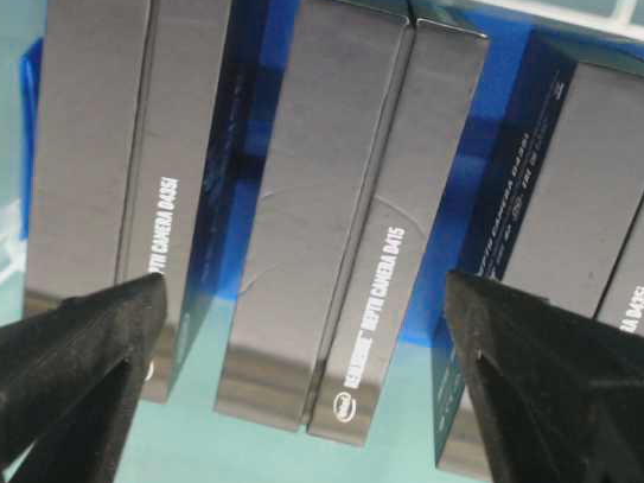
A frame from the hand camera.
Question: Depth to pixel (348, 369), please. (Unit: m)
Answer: Its depth is about 0.255 metres.

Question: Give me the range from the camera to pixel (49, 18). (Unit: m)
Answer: Close to 0.226 metres.

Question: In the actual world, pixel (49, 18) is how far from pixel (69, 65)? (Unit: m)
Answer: The distance is about 0.014 metres.

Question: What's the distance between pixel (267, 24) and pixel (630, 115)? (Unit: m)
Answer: Close to 0.147 metres.

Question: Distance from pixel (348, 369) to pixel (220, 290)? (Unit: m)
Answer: They're about 0.112 metres apart.

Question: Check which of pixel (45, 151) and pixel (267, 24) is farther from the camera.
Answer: It would be pixel (267, 24).

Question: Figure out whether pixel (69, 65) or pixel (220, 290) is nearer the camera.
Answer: Pixel (69, 65).

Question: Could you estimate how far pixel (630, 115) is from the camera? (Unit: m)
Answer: Pixel (630, 115) sits about 0.219 metres away.

